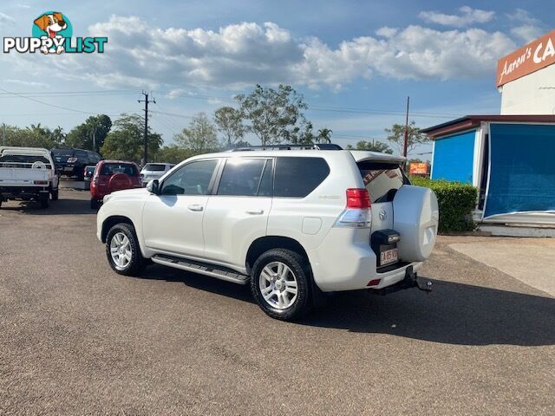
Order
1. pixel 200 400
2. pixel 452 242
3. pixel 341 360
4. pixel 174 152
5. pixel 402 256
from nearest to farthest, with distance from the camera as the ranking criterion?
pixel 200 400
pixel 341 360
pixel 402 256
pixel 452 242
pixel 174 152

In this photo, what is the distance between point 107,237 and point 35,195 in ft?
29.8

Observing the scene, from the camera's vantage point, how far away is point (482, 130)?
11477mm

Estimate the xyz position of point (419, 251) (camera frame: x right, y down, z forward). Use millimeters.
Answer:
(1495, 462, 4602)

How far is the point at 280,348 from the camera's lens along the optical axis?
396 cm

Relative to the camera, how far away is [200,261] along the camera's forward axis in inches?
213

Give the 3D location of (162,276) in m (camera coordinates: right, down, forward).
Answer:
(-1.68, 1.00, 6.39)

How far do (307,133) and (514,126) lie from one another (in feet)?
99.1

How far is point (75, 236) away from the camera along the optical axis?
380 inches

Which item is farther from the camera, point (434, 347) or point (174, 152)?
point (174, 152)

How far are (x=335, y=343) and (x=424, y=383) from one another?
943mm

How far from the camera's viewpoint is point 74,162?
25.3 metres

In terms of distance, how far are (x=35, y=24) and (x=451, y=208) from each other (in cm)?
1959

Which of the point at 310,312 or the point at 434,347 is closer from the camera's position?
the point at 434,347

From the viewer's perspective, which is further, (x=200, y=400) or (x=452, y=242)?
(x=452, y=242)

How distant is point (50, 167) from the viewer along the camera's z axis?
15.3 m

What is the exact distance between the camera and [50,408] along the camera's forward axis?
290cm

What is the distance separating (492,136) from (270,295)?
930 cm

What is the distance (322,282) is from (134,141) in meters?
54.2

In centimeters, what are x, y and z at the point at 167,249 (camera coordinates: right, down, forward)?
(-144, 54, 573)

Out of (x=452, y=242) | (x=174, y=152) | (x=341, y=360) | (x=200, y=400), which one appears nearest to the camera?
(x=200, y=400)

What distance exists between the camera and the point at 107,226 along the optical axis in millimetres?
6625

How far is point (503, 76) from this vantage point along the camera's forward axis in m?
20.3
